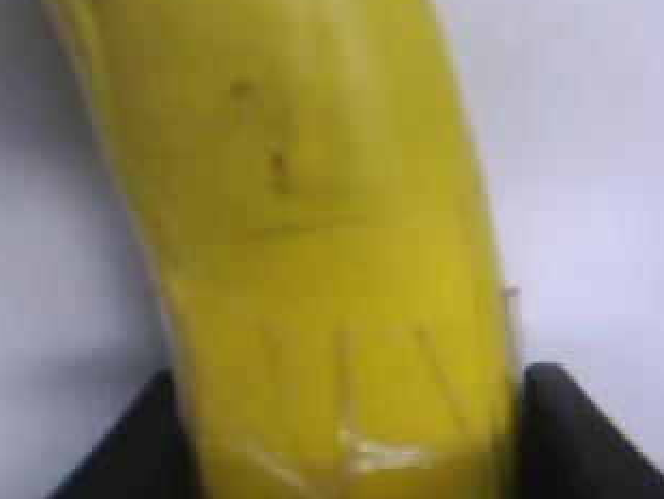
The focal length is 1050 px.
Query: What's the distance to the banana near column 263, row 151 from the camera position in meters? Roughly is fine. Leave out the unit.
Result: 0.08
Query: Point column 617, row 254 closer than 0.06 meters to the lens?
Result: no
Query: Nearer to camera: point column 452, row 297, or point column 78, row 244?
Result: point column 452, row 297
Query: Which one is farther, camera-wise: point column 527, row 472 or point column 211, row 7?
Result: point column 527, row 472
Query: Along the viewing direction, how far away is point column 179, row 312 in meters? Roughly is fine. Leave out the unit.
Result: 0.09
